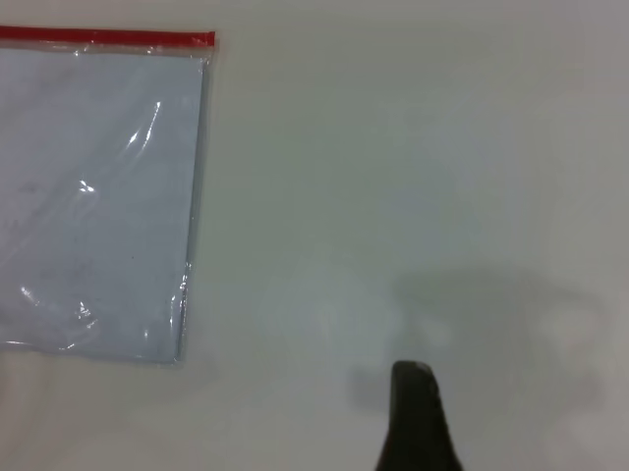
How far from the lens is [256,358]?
40.8cm

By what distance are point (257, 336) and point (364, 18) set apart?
239 millimetres

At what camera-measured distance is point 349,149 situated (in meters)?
0.42

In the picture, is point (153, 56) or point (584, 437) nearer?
point (584, 437)

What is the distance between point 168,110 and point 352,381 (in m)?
0.23

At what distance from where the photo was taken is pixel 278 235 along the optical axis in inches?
16.42

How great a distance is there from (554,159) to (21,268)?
37.8cm

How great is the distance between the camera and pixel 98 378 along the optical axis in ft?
1.36

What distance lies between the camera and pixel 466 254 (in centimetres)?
40.6

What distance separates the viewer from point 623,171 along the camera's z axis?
0.41 meters

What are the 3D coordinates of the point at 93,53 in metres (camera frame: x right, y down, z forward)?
(-0.158, -0.138, 0.442)

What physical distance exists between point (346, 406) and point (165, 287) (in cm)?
14.8

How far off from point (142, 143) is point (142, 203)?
0.144 feet

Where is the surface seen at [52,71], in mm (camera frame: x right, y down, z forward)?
(-188, -125, 443)

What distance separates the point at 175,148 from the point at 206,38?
84 mm

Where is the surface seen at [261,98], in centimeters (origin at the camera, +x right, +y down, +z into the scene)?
(-3.4, -10.2, 43.0)

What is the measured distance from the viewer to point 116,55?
0.44 metres

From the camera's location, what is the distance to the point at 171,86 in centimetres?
43.5

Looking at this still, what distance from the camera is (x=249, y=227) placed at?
419mm
